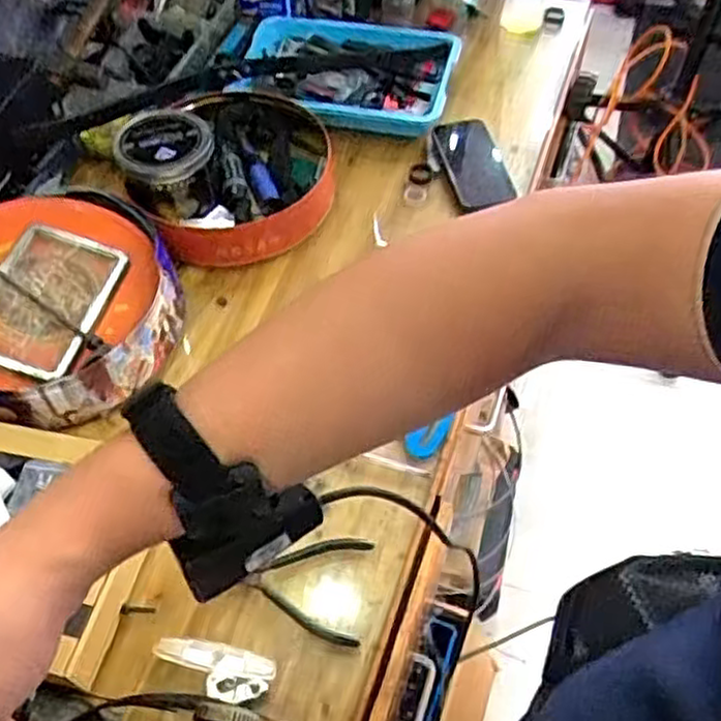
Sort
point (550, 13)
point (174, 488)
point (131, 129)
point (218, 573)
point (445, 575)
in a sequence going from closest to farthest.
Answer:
point (174, 488)
point (218, 573)
point (131, 129)
point (445, 575)
point (550, 13)

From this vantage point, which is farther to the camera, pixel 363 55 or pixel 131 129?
pixel 363 55

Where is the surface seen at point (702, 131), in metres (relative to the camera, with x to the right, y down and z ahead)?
(1.113, -0.740, 2.510)

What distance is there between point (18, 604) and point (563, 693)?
11.66 inches

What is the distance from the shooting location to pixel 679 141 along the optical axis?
2473mm

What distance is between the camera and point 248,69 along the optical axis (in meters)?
1.137

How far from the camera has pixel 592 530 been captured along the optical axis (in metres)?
1.359

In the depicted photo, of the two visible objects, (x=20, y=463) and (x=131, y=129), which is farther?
(x=131, y=129)

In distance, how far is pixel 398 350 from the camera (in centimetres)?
29.7

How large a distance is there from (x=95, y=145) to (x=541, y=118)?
86.5 centimetres

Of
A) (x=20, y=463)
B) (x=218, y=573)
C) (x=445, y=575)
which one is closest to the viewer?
(x=218, y=573)

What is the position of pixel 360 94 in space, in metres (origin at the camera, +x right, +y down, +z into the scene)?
(-0.001, -0.399, 1.160)

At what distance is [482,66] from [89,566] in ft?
4.213

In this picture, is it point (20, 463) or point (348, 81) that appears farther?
point (348, 81)

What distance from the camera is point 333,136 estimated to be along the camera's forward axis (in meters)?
1.105

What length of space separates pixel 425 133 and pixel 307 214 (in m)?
0.252

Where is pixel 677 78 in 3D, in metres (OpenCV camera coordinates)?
(0.930, -0.827, 2.276)

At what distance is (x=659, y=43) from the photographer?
6.969 ft

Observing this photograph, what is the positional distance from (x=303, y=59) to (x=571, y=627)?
38.65 inches

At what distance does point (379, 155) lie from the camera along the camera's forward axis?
1.138 meters

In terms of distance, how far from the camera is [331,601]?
0.707 metres

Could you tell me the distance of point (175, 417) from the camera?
0.970ft

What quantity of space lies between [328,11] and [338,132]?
0.319 m
